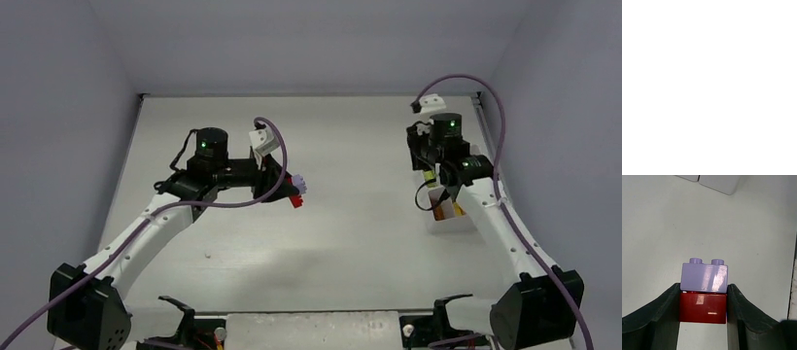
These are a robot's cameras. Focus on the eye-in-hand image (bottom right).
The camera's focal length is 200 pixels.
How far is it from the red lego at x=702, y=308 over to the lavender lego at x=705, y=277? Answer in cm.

2.0 centimetres

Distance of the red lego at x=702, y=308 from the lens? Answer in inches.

4.9 inches

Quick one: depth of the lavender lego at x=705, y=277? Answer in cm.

12.9 centimetres

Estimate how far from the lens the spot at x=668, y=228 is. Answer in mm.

421 millimetres

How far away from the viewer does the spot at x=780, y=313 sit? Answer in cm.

40.2 centimetres

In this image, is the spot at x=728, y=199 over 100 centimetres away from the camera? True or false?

False

